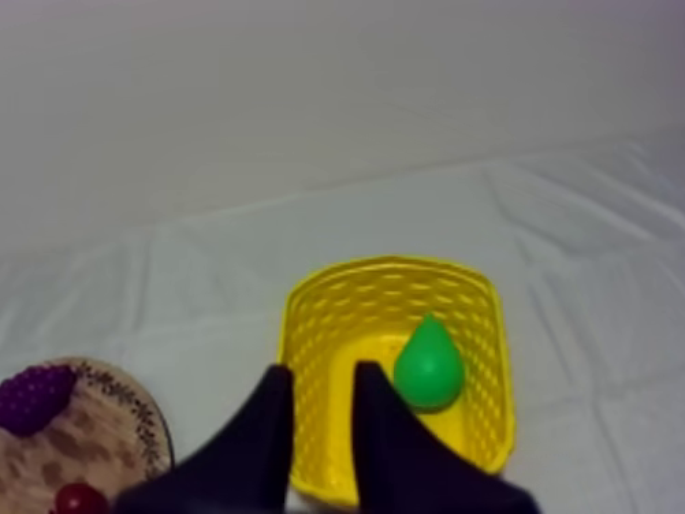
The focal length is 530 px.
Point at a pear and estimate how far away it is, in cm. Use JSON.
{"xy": [428, 367], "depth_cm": 44.3}
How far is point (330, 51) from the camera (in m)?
0.561
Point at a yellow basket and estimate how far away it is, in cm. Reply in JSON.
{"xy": [491, 369], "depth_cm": 41.1}
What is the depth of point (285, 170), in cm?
66.6
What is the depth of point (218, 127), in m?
0.609
